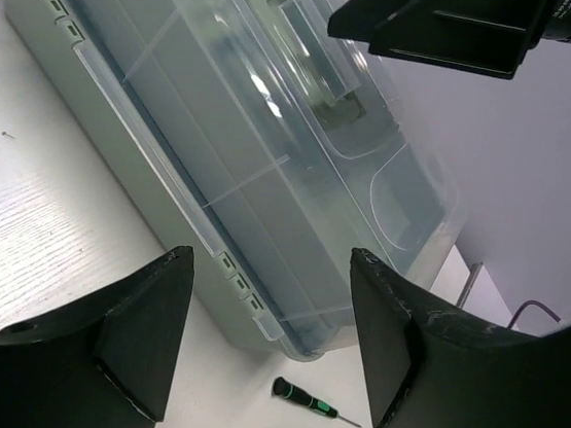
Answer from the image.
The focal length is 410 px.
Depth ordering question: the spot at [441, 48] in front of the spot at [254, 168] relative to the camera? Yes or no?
Yes

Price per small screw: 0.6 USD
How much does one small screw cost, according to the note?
One small screw costs 0.6 USD.

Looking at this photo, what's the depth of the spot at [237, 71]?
Roughly 25.4 centimetres

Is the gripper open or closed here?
The gripper is open.

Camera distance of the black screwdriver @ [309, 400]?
Roughly 45.0 centimetres

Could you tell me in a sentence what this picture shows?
A close-up view past black gripper fingers shows a translucent plastic case on a pale surface, with a small black and green screwdriver lying beside it.

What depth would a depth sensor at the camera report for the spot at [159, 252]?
Roughly 39.5 centimetres

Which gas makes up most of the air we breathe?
Nitrogen makes up most of the air we breathe.

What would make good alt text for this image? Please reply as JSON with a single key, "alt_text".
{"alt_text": "Black gripper fingers in front of a translucent plastic case, with a small screwdriver on a pale surface"}

